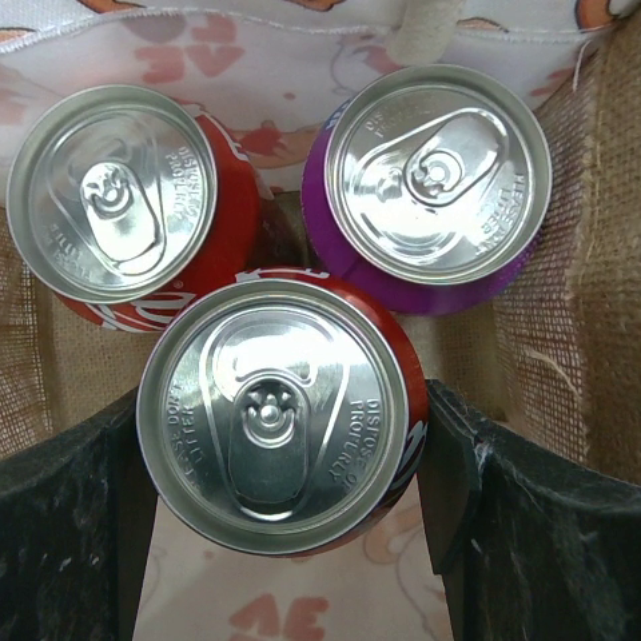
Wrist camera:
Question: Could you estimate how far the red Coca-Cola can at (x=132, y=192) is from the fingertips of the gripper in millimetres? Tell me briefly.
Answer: About 66 millimetres.

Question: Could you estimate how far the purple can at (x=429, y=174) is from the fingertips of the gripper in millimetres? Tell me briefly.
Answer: About 68 millimetres.

